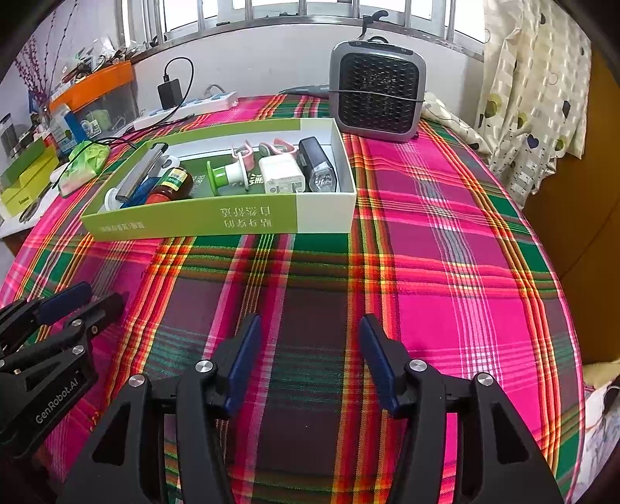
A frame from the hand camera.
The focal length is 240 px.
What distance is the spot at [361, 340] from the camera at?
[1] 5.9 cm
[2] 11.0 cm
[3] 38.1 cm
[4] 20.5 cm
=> [2] 11.0 cm
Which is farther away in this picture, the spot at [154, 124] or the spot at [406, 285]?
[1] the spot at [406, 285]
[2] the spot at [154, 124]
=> [2] the spot at [154, 124]
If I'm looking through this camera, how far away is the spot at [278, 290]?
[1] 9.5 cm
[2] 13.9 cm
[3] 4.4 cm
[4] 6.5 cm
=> [2] 13.9 cm
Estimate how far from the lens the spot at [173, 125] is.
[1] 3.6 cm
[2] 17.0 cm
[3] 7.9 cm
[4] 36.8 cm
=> [4] 36.8 cm
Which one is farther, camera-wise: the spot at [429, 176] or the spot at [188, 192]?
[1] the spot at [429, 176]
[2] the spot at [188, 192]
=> [1] the spot at [429, 176]
